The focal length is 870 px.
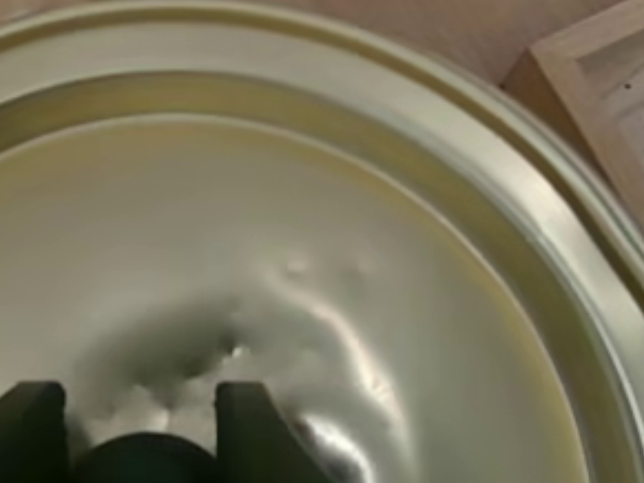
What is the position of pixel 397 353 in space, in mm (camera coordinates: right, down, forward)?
(12, 18, 142)

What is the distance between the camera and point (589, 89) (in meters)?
0.205

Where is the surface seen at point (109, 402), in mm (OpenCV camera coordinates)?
(-34, 26, 136)

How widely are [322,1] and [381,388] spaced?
0.415 feet

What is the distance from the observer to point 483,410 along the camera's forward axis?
143 millimetres

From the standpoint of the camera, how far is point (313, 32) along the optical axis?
0.477ft

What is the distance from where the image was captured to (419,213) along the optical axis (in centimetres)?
14.6

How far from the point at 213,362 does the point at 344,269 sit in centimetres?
2.6

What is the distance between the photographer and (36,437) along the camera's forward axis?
0.107 metres

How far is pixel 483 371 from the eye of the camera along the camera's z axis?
14.4 cm

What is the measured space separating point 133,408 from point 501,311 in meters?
0.062

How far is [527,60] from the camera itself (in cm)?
20.9

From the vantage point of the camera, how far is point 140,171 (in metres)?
0.143

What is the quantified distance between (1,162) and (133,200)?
0.024 metres

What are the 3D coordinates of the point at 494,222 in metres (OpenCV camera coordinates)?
(0.028, -0.003, 0.145)

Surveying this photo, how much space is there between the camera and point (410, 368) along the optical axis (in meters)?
0.142

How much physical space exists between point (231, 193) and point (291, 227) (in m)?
0.011

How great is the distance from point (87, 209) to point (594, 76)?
13.6 centimetres
